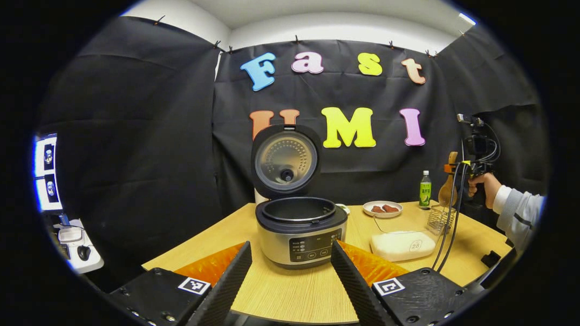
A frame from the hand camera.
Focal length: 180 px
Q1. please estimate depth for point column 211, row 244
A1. 43.8 cm

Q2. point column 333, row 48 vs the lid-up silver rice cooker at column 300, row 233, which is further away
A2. point column 333, row 48

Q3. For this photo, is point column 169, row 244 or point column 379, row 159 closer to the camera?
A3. point column 169, row 244

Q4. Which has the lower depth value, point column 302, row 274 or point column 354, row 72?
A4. point column 302, row 274

